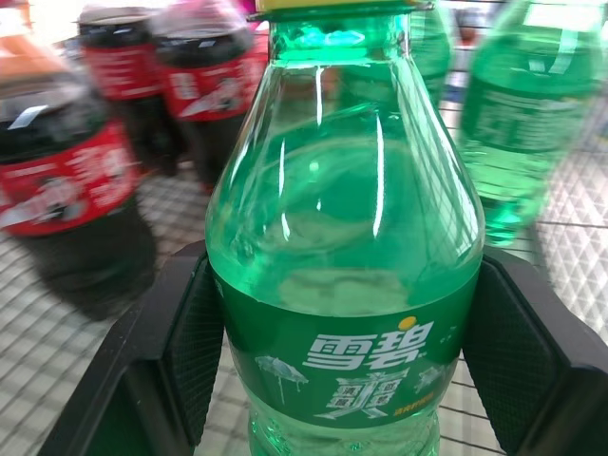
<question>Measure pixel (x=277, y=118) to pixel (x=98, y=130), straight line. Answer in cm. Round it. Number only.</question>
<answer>11</answer>
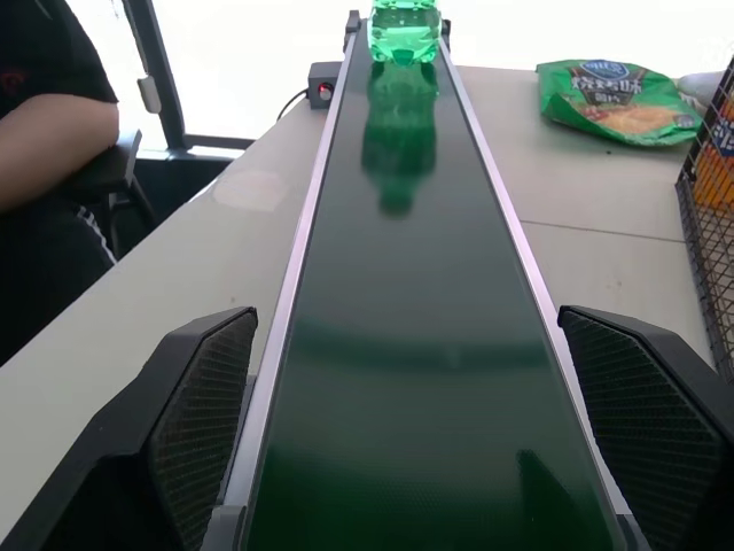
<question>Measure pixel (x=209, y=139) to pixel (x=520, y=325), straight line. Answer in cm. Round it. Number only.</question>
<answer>109</answer>
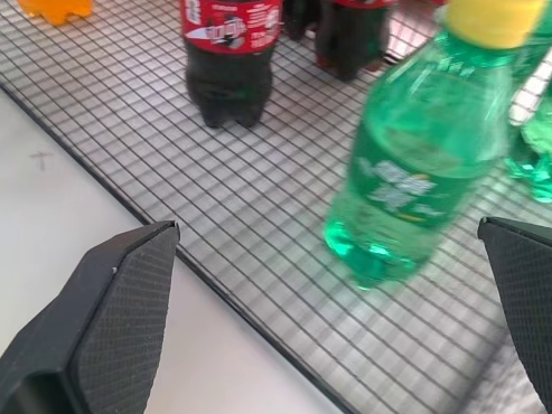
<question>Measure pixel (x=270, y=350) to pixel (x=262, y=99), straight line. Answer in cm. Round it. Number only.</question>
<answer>17</answer>
